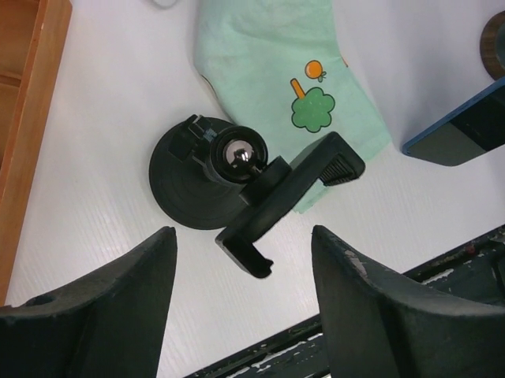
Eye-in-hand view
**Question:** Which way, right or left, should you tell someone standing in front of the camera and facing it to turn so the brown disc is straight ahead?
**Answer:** Left

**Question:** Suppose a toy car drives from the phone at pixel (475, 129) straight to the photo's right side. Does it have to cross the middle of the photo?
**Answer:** No

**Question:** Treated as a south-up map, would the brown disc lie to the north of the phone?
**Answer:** No

